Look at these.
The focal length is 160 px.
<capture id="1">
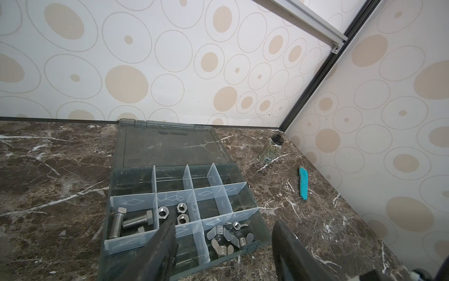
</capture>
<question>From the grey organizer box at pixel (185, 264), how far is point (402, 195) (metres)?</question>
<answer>0.729 m</answer>
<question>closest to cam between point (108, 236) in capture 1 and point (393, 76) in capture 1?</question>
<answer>point (108, 236) in capture 1</answer>
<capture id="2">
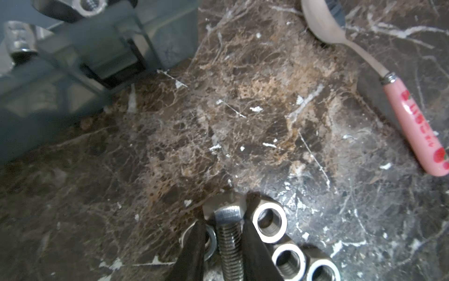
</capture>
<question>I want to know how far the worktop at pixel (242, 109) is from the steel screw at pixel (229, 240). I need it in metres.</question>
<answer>0.081 m</answer>
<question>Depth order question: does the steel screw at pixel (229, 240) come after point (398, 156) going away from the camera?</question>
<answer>no</answer>
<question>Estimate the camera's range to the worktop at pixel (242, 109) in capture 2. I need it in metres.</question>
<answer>0.119 m</answer>
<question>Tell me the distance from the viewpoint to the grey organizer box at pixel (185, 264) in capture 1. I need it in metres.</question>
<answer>0.284 m</answer>
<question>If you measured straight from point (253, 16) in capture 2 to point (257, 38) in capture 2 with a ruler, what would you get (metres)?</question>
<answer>0.017 m</answer>
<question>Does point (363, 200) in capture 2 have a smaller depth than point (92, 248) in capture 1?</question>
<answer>yes</answer>
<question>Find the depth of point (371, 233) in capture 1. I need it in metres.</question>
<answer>0.527 m</answer>
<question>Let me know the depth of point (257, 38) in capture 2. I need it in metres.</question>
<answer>0.126 m</answer>
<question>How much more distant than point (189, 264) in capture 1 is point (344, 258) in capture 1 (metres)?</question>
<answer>0.132 m</answer>
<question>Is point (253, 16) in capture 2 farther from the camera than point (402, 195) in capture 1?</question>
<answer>no</answer>
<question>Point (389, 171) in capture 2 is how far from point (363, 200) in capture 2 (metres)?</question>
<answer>0.033 m</answer>
